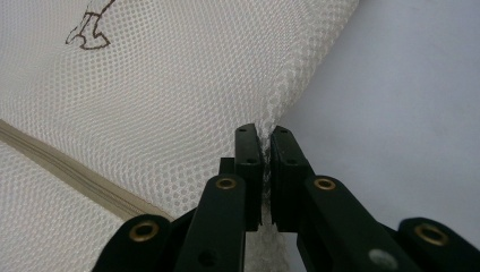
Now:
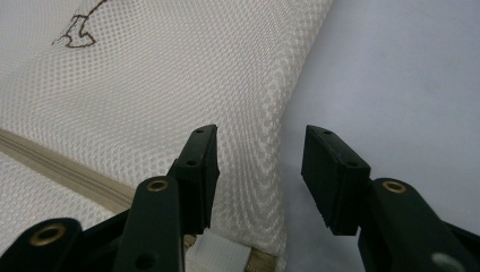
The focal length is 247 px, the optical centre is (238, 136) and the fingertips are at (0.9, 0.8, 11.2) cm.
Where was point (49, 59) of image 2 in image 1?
[65, 62]
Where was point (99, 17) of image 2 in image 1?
[112, 16]
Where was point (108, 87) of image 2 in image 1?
[123, 93]
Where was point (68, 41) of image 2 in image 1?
[82, 42]
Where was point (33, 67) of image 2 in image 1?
[50, 70]
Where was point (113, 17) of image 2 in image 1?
[126, 16]
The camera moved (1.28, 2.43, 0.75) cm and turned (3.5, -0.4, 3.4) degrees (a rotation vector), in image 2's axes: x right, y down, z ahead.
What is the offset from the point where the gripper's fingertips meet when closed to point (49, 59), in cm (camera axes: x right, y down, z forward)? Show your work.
Same point in image 1: (65, 62)
Lens distortion: small
Corrected for the turn = (65, 62) rotated by (-3.5, 0.4, -3.4) degrees = (67, 89)
Shift in y = 89 - 59 = 30 px
Pixels from centre = 89 - 136 = -47 px
Depth = (focal length · move down - pixels from centre · move ahead) / shift = (247 · 2.43 - (-47) · 0.75) / 30 = (600.21 - (-35.25)) / 30 = 635.46 / 30 = 21.2 cm
Right of the camera ≈ -16.5 cm
Down from the camera ≈ -6.7 cm
Offset = (right, down, depth) - fingertips = (-16.5, -6.7, 21.2) - (0.9, 0.8, 11.2) = (-17.4, -7.5, 10.0) cm
Is that point where the fingertips would close? no
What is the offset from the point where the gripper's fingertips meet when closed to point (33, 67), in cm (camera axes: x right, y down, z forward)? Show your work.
Same point in image 1: (50, 70)
Lens distortion: small
Corrected for the turn = (50, 70) rotated by (-3.5, 0.4, -3.4) degrees = (52, 97)
Shift in y = 97 - 67 = 30 px
Pixels from centre = 97 - 136 = -39 px
Depth = (focal length · move down - pixels from centre · move ahead) / shift = (247 · 2.43 - (-39) · 0.75) / 30 = (600.21 - (-29.25)) / 30 = 629.46 / 30 = 21.0 cm
Right of the camera ≈ -17.7 cm
Down from the camera ≈ -6.0 cm
Offset = (right, down, depth) - fingertips = (-17.7, -6.0, 21.0) - (0.9, 0.8, 11.2) = (-18.6, -6.8, 9.8) cm
Is that point where the fingertips would close? no
